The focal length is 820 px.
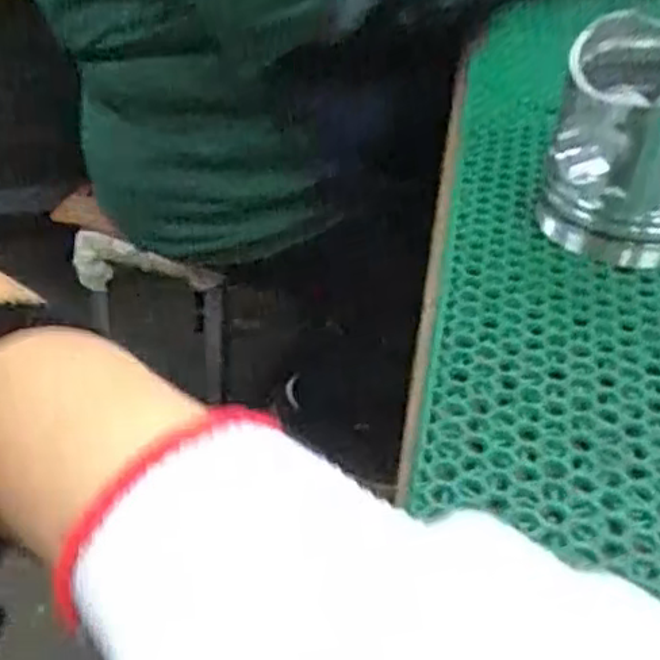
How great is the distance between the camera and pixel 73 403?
21.5 centimetres

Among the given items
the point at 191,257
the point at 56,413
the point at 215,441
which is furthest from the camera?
the point at 191,257

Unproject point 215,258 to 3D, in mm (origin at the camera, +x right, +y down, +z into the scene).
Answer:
(-140, -85, 1008)

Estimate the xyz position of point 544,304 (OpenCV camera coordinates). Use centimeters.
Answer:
(10.4, -1.1, 42.6)

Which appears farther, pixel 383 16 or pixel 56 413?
pixel 383 16

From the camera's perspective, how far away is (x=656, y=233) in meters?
0.450

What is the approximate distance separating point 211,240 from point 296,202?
4.36 inches

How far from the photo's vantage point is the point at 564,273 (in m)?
0.448

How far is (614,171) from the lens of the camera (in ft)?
1.429

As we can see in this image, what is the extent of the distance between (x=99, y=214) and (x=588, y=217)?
68.1 centimetres

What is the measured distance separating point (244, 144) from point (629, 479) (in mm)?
595

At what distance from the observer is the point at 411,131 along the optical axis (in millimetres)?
913

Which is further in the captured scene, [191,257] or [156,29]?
[191,257]

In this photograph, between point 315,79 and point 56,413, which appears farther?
point 315,79

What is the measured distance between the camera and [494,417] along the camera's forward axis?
361 mm

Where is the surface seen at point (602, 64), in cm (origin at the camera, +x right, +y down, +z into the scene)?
(13.7, -13.4, 46.3)

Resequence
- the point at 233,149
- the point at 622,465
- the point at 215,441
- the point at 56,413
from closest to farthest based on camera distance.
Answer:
the point at 215,441
the point at 56,413
the point at 622,465
the point at 233,149

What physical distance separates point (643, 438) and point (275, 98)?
0.541 metres

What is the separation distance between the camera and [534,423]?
1.182 feet

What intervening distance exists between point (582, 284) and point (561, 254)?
28mm

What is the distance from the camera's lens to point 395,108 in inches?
34.82

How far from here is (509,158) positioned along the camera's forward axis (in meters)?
0.542

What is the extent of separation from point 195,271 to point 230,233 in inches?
3.62
